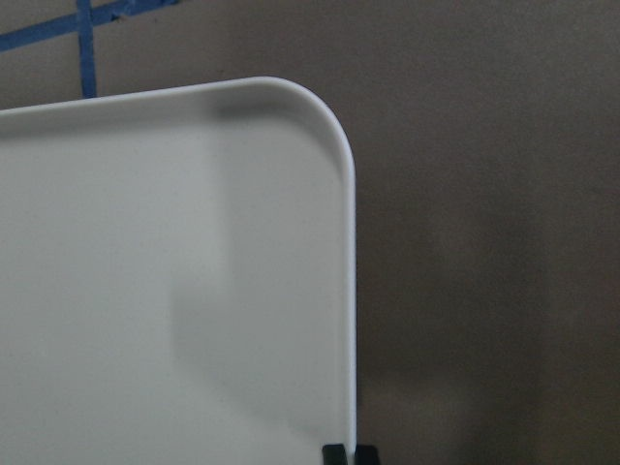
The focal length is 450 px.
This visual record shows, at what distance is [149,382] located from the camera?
0.196m

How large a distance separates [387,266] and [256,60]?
11.4 cm

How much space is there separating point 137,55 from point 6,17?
104 millimetres

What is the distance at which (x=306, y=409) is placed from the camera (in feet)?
0.571

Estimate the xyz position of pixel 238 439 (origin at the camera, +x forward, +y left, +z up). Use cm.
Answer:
(18.1, 2.9, -8.4)

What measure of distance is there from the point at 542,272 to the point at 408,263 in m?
0.051

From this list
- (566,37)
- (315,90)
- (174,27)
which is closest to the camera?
(566,37)

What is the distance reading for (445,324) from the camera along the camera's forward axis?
0.606 feet

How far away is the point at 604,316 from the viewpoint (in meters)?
0.166

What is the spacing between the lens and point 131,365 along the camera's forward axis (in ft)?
0.654

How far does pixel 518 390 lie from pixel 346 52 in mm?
158

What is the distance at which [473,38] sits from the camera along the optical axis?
180 millimetres

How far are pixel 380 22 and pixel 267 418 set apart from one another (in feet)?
0.563

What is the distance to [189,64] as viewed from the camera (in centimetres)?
22.3

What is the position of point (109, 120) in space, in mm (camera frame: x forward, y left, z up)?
(207, 93, 51)

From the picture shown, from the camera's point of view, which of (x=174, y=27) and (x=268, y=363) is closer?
(x=268, y=363)

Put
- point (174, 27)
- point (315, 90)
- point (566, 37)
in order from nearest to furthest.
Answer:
point (566, 37) → point (315, 90) → point (174, 27)

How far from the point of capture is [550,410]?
17.3 centimetres

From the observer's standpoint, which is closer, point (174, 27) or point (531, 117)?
point (531, 117)

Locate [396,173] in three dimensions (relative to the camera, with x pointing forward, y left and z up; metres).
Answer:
(0.190, -0.036, 0.024)

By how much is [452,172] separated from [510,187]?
0.074ft

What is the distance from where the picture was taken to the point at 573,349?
170 millimetres

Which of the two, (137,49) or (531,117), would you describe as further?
(137,49)
